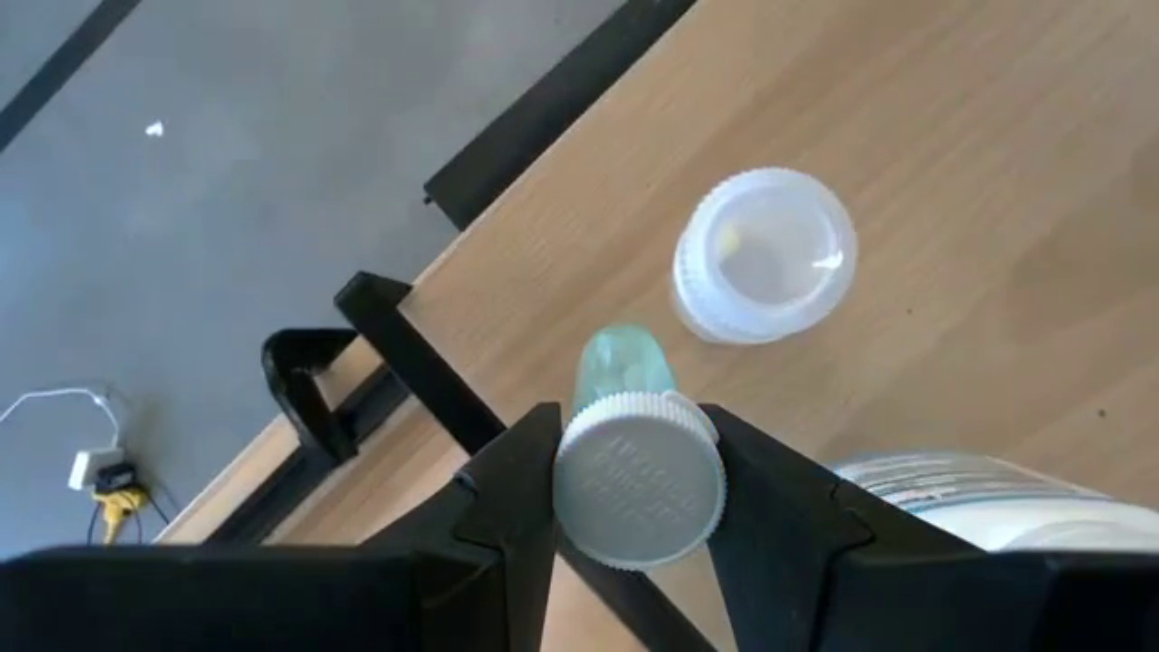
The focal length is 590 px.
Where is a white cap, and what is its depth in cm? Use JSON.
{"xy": [632, 475], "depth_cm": 8.4}
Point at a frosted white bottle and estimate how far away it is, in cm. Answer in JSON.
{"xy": [766, 258], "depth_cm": 10.8}
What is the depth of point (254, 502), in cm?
32.1
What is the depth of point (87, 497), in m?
1.287
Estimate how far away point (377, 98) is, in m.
1.230
